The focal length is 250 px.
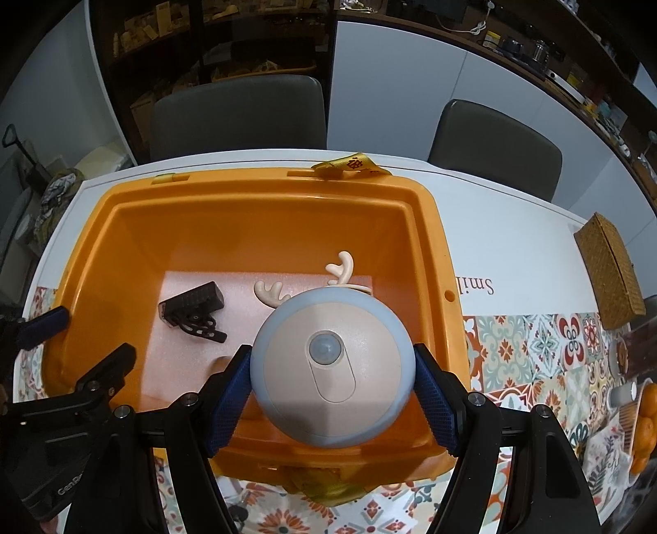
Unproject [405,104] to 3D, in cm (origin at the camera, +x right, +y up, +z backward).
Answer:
(23.5, 57.2, -64.2)

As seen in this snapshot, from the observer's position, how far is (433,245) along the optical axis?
0.493 feet

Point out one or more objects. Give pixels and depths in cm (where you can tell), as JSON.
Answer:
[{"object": "orange bin", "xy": [431, 230], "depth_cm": 15.6}, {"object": "woven box", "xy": [610, 271]}]

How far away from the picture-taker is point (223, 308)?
0.846ft

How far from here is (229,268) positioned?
0.266m

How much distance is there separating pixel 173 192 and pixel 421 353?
0.682ft

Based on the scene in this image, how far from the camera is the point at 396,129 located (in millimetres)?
732

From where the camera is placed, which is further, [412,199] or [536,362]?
[536,362]

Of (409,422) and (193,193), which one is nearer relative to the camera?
(409,422)

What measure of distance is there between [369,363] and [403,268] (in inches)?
4.24

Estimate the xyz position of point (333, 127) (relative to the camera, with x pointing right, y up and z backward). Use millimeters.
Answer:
(4, 511, -721)

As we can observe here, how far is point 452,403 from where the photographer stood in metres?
0.070

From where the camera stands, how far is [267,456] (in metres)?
0.097

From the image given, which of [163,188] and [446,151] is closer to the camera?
[163,188]

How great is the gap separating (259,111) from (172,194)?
0.339 metres

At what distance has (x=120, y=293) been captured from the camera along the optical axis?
0.608ft

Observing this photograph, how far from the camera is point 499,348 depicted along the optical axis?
0.892 feet

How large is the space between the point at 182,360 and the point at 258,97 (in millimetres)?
457
